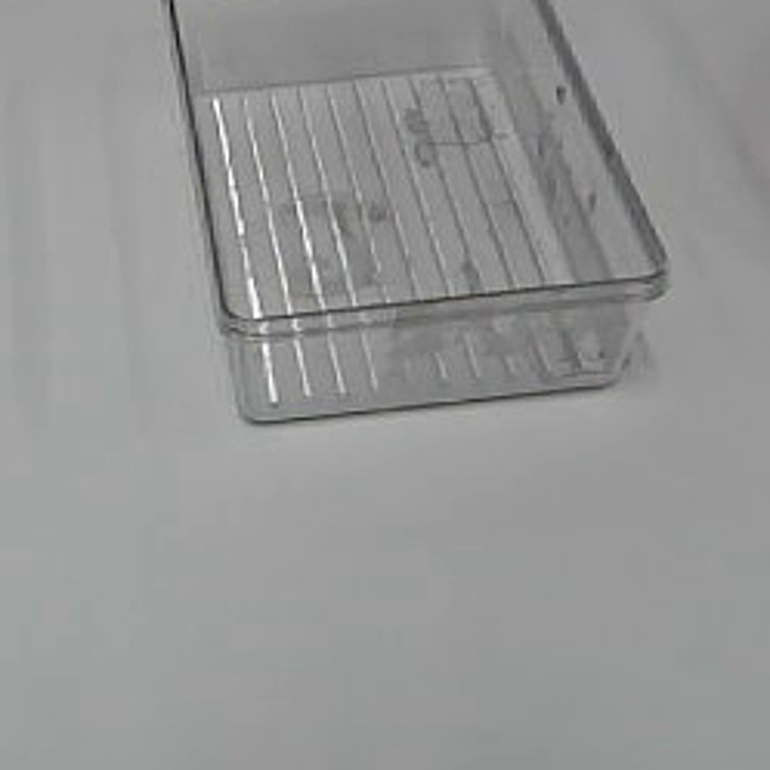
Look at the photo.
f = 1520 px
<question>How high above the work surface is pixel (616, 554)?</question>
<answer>around 0.0 inches</answer>
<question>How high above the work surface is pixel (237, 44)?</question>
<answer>around 0.7 inches</answer>
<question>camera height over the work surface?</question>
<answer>around 14.0 inches</answer>
